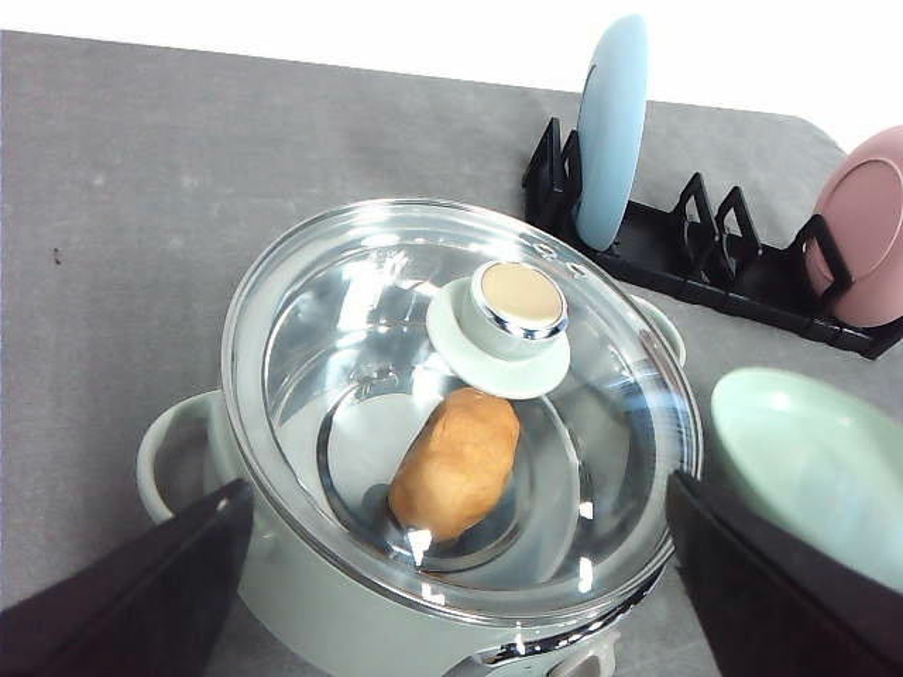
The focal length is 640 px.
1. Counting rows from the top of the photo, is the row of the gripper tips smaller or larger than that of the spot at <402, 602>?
smaller
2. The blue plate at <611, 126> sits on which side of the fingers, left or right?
right
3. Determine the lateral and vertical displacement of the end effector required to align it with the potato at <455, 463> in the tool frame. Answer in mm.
left by 5mm, down by 102mm
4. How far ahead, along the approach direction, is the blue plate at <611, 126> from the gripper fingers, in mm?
425mm
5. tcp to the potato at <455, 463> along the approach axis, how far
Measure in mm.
177mm
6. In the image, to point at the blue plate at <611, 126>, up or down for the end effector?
up
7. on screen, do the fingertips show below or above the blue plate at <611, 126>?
below
